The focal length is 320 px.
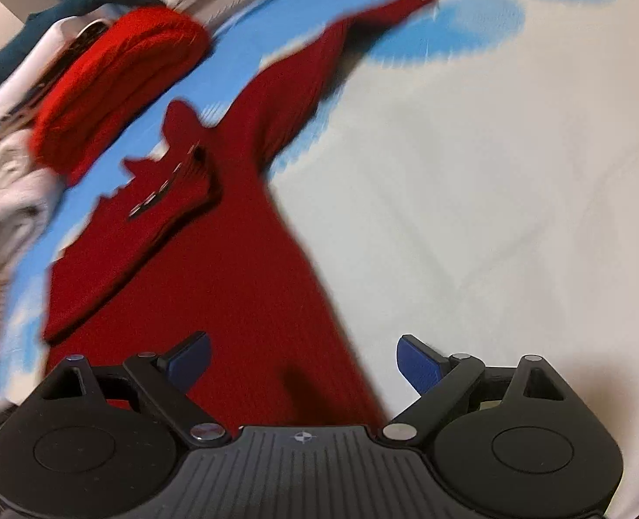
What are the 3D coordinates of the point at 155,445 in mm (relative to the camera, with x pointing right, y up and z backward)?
(-31, -36, -49)

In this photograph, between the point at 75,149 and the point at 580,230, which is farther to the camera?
the point at 75,149

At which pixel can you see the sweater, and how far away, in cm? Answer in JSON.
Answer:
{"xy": [230, 274], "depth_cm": 25.1}

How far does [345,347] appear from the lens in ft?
0.611

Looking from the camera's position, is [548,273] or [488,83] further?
[488,83]

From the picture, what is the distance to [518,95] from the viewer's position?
20.9cm

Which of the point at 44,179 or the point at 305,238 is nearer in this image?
the point at 305,238

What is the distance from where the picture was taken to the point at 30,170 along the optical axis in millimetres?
659

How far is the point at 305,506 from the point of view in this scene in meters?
0.039

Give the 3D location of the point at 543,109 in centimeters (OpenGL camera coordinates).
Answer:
(17.9, 11.8, -19.2)

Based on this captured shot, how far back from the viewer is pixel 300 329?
20.3 centimetres

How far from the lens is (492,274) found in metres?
0.166

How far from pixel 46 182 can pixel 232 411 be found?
3.044 feet

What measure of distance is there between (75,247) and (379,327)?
0.516 m

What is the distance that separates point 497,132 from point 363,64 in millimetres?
193

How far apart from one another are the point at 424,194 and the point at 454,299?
0.255 feet

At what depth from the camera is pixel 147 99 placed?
676 mm

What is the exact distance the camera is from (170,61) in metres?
0.627

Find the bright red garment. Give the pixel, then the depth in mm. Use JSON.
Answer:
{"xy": [121, 78], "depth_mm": 590}
